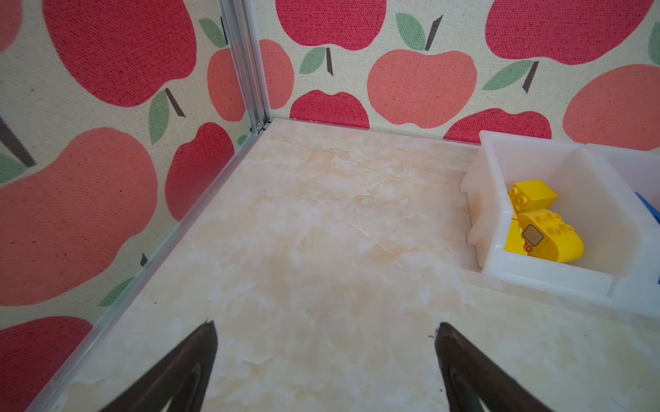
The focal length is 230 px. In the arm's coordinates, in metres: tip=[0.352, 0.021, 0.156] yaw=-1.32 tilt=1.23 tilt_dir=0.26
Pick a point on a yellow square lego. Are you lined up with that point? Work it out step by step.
Yellow square lego: at (530, 195)
Where the gripper would land if it went straight down: (329, 390)
Offset right in the picture ~ 0.266 m
Offset up in the picture ~ 0.181 m
Picture right, in the arm's axes = (cos(yaw), sin(yaw)) = (cos(-1.32), sin(-1.32)) = (0.248, -0.969)
Picture up, in the arm's axes = (-sin(yaw), cos(yaw)) = (0.969, 0.248)
Move = offset right * picture right + offset up * picture up = 0.266 * (0.248, -0.969) + 0.181 * (0.969, 0.248) = (0.241, -0.213) m
Goal = tip + move = (0.352, 0.021) + (0.241, -0.213) = (0.593, -0.192) m
Length of the move = sqrt(0.241**2 + (-0.213)**2) = 0.322 m
Lined up (within 0.02 m)? 0.322 >= 0.02, so no
